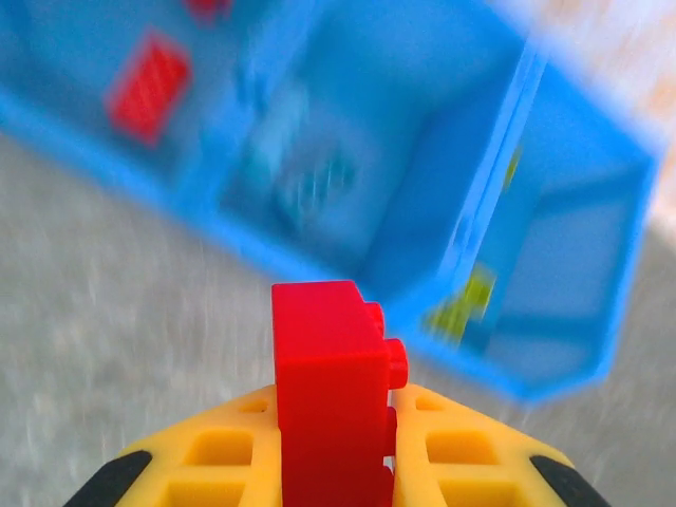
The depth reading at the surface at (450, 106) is 0.357 m.
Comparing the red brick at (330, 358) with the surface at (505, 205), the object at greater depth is the surface at (505, 205).
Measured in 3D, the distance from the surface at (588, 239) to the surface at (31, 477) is 0.447 m.
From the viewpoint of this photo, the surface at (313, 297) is 0.087 m away.
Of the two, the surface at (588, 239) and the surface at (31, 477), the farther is the surface at (588, 239).
